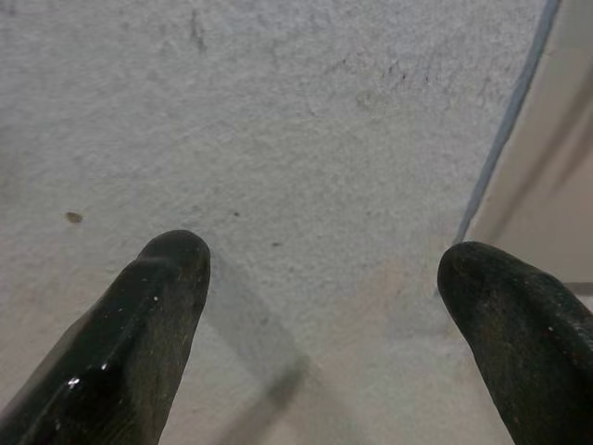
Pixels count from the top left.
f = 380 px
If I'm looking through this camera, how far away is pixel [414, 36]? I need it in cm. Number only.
10.1
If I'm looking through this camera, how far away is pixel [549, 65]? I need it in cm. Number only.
11.5
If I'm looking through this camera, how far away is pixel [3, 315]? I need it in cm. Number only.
10.9
